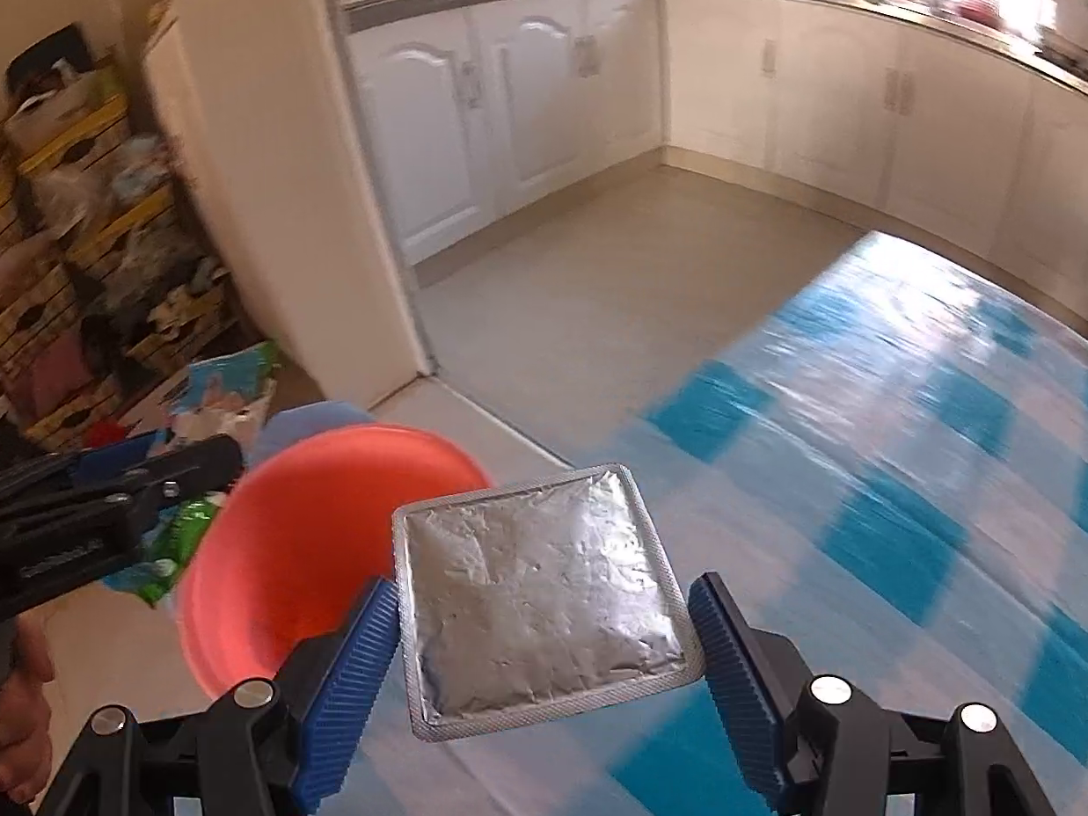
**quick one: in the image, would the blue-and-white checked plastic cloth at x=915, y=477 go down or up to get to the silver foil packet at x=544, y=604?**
down

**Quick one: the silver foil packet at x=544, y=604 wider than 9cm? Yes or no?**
no

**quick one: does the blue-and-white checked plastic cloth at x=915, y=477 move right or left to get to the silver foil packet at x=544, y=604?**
left

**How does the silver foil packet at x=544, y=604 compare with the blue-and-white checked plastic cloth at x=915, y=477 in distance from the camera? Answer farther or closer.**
closer

